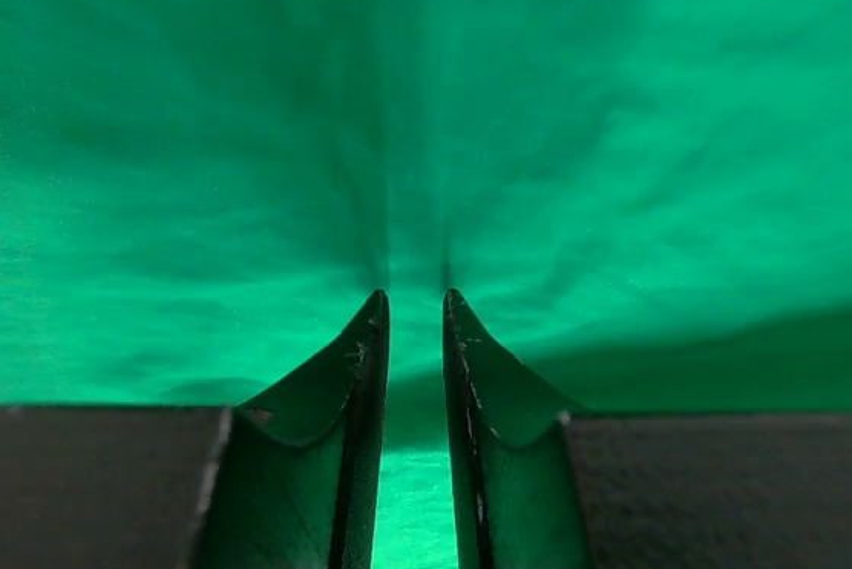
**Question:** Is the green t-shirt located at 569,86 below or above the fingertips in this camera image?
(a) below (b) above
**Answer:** (b)

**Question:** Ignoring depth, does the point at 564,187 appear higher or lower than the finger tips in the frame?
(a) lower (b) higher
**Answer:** (b)

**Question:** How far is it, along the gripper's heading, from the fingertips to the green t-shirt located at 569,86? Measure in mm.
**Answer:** 9 mm

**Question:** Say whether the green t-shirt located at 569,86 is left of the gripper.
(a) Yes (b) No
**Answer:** (b)

